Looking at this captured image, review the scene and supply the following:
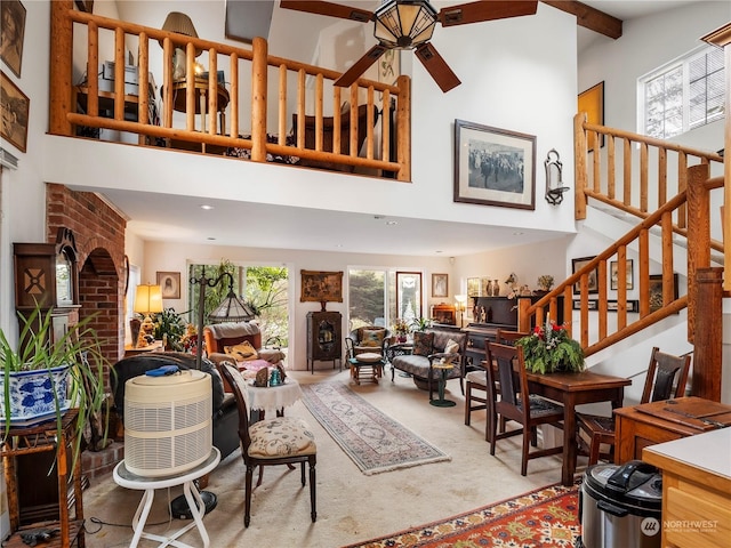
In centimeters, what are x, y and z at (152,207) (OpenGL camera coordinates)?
(-197, 62, -371)

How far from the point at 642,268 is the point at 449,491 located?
7.39 ft

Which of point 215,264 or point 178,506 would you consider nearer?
point 178,506

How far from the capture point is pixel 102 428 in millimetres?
3205

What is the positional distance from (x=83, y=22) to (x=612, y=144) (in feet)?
16.3

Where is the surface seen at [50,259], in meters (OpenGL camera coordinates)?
(-1.89, 0.09, -2.41)

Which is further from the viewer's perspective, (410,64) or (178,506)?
(410,64)

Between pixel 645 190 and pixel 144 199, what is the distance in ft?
16.0

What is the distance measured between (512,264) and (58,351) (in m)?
6.08

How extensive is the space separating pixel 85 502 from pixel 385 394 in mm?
3719

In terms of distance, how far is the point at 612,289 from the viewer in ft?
14.3

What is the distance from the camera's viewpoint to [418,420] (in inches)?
178

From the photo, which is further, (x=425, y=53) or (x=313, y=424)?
(x=313, y=424)

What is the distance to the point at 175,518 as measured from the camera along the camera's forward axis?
2.59 metres

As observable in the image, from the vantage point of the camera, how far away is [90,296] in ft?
13.4

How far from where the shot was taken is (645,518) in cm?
150

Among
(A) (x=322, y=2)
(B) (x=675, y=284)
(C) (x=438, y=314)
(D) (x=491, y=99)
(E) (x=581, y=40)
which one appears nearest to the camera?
(A) (x=322, y=2)

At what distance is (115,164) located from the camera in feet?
9.62

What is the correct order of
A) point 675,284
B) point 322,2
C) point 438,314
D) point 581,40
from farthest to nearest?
point 438,314 > point 581,40 > point 675,284 > point 322,2

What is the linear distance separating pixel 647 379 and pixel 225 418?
3.19m

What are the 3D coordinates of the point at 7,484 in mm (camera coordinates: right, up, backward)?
(-1854, -1091, -2076)

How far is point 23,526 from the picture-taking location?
83.3 inches

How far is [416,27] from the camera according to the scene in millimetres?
2354
